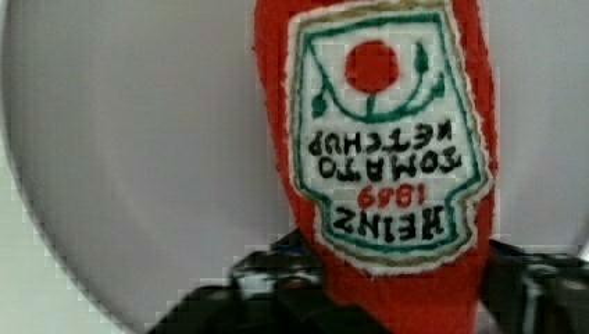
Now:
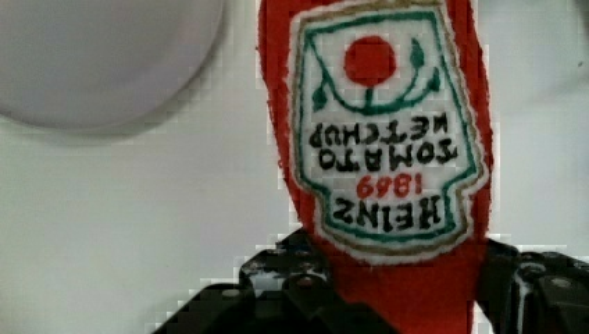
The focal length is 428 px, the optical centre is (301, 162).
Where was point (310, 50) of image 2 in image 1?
moved
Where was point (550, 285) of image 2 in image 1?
on the gripper
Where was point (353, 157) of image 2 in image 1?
moved
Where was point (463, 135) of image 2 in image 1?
moved
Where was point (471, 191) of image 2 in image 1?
moved
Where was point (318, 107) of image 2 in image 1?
moved
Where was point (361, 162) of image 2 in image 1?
moved
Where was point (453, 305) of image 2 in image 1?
moved
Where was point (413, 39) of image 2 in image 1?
moved
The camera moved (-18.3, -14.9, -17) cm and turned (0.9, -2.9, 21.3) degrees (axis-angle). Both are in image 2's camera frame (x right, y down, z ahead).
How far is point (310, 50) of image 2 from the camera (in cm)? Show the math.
Match in image 1: it moved, so can't triangulate
Depth by eye ≈ 13.2 cm
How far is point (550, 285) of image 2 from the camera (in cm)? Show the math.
Match in image 1: it moves with the camera, so can't triangulate
Depth by eye ≈ 11.0 cm
